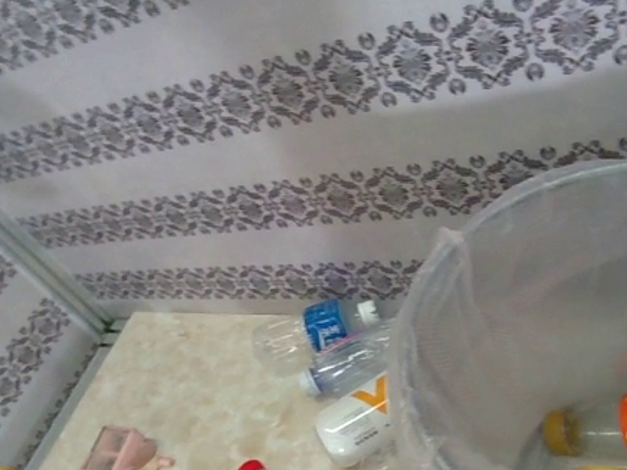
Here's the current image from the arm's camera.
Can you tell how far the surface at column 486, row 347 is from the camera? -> ~43.3 cm
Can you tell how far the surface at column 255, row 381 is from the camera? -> ~75.1 cm
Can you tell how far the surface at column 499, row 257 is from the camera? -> ~40.6 cm
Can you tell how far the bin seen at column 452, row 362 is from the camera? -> ~39.1 cm
